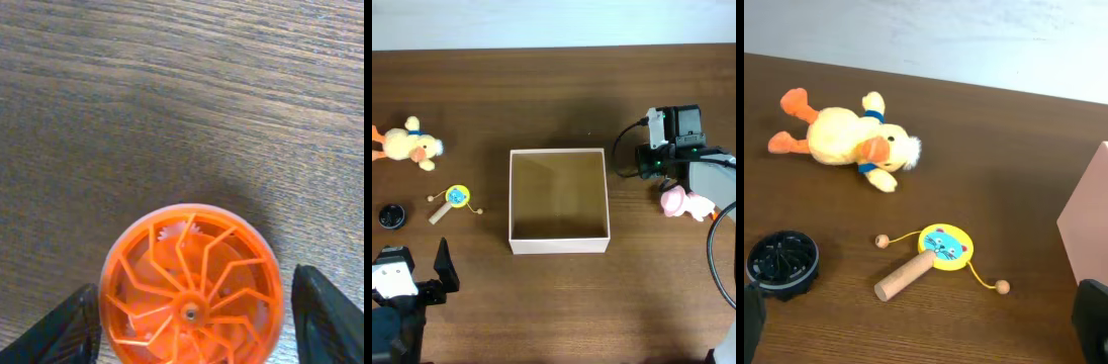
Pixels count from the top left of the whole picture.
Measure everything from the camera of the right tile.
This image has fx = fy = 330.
width check, the black wheel located at (x=782, y=264) vs 1 inch: is it wider
Return JSON.
Answer: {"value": true}
What's the z-distance of the black wheel located at (x=782, y=264) from the camera? Measure in inches. Round it. Return JSON.
Answer: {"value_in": 9}
Who's closer to the camera, the wooden handle located at (x=904, y=276) or the yellow plush duck located at (x=844, y=138)? Return JSON.
Answer: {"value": "wooden handle"}
